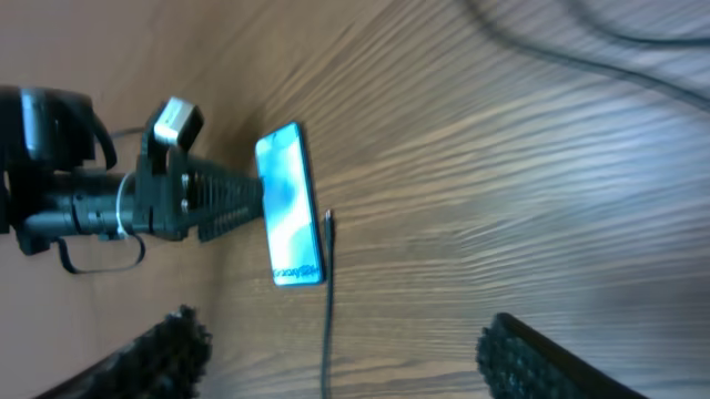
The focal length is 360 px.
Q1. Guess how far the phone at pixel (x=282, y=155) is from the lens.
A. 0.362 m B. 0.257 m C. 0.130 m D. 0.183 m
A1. A

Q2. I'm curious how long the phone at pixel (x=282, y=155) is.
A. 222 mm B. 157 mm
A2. B

